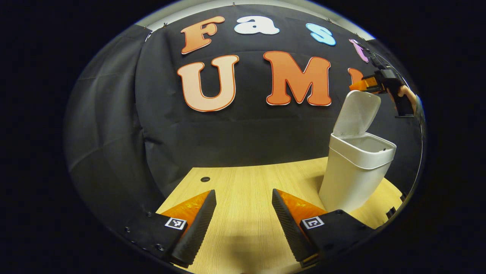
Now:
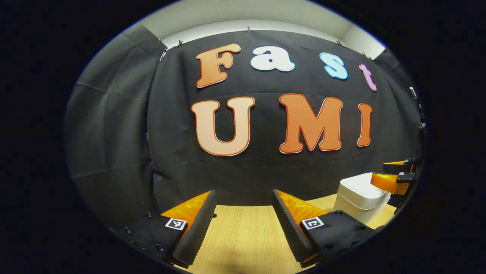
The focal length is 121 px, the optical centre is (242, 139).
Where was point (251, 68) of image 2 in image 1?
[235, 33]
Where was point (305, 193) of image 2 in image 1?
[297, 151]
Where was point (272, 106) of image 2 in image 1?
[257, 62]
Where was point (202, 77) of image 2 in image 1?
[187, 45]
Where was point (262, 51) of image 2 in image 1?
[246, 20]
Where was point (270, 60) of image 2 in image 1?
[254, 26]
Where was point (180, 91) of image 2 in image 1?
[166, 61]
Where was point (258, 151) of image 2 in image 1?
[245, 104]
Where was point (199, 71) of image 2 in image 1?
[184, 41]
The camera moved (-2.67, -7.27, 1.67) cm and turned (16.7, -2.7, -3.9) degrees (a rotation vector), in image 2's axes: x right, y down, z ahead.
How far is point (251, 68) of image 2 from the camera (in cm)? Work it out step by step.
In image 1: (235, 33)
Lens distortion: too large to triangulate
Depth: about 49.3 cm
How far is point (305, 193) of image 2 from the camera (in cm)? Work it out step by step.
In image 1: (297, 151)
Lens distortion: too large to triangulate
Depth: about 56.2 cm
